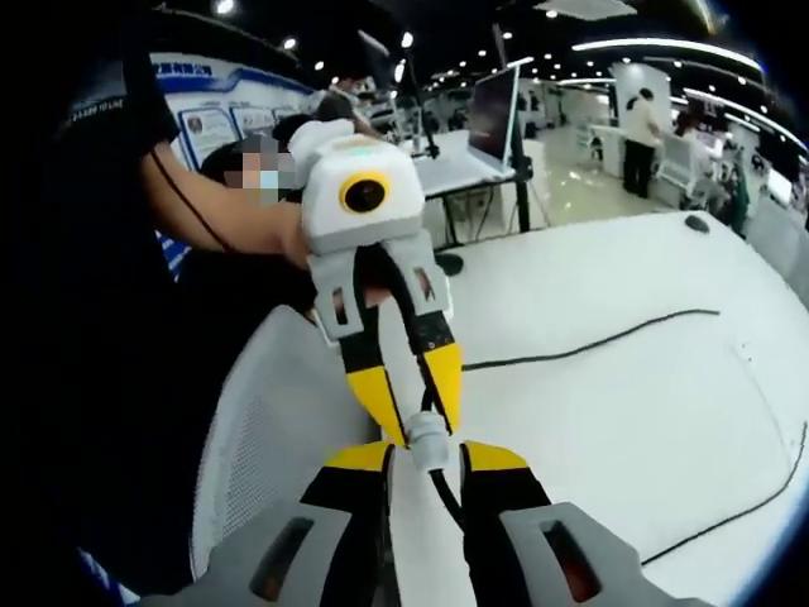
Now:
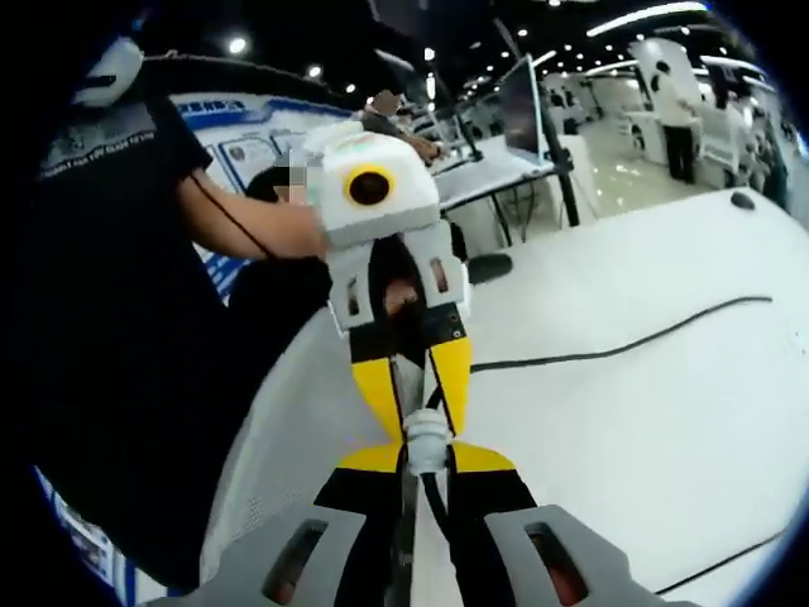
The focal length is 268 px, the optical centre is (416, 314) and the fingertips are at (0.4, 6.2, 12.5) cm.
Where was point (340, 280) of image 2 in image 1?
[325, 287]
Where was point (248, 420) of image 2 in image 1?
[217, 418]
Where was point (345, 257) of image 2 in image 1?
[329, 263]
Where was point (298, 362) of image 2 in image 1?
[262, 360]
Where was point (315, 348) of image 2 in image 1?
[277, 346]
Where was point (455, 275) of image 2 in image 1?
[439, 284]
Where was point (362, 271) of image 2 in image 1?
[347, 278]
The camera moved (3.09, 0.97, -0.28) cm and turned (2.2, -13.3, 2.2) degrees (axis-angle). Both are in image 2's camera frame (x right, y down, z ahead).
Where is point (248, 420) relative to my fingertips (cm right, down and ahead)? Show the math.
Same point in image 1: (217, 418)
Lens distortion: too large to triangulate
Depth by eye ≈ 21.4 cm
Right of the camera ≈ -16.7 cm
Down from the camera ≈ 10.6 cm
From the fingertips = (right, down, depth) - fingertips = (-16.7, 10.6, 21.4) - (0.4, 6.2, 12.5) = (-17.1, 4.4, 8.9) cm
Is that point where the fingertips would close? no
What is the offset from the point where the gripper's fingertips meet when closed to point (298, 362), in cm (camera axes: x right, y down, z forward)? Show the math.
Same point in image 1: (262, 360)
Lens distortion: too large to triangulate
Depth by eye ≈ 27.5 cm
Right of the camera ≈ -13.0 cm
Down from the camera ≈ 5.3 cm
From the fingertips = (right, down, depth) - fingertips = (-13.0, 5.3, 27.5) - (0.4, 6.2, 12.5) = (-13.4, -0.9, 15.0) cm
Is that point where the fingertips would close? no
